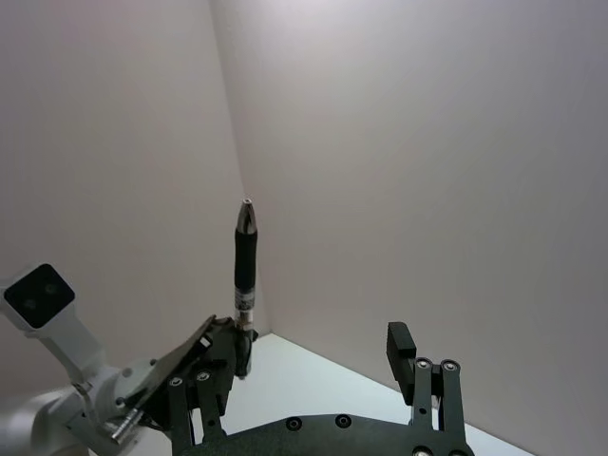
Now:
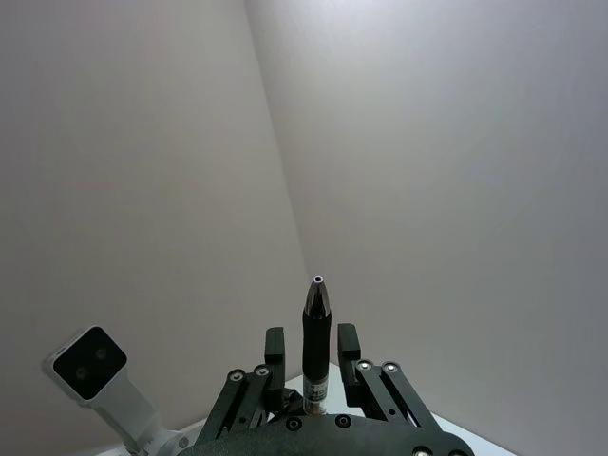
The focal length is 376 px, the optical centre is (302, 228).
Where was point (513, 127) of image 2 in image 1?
[439, 117]
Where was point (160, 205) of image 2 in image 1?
[107, 169]
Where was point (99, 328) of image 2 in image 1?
[49, 265]
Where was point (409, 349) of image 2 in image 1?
[343, 316]
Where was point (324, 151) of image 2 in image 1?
[275, 128]
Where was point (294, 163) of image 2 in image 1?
[246, 139]
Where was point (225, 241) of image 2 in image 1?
[173, 210]
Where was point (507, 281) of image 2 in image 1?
[428, 253]
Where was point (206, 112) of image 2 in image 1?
[160, 79]
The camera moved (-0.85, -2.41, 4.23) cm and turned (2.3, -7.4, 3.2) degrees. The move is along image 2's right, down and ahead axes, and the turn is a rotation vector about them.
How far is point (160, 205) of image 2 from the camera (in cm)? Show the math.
In image 1: (107, 169)
Lens distortion: small
Without the rotation = (107, 169) rotated by (-2.3, 7.4, -3.2) degrees = (163, 196)
Shift in y = 196 - 205 = -9 px, too small to triangulate
Depth: about 76.5 cm
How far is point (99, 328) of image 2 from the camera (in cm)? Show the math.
In image 1: (49, 265)
Lens distortion: small
Without the rotation = (49, 265) rotated by (-2.3, 7.4, -3.2) degrees = (116, 289)
Shift in y = 289 - 328 = -39 px
Pixels from centre = 289 - 228 = 61 px
Depth = (focal length * move down - pixels from centre * move ahead) / shift = (376 * (-2.41) - 61 * 4.23) / (-39) = (-906.16 - 258.03) / (-39) = -1164.19 / (-39) = 29.9 cm
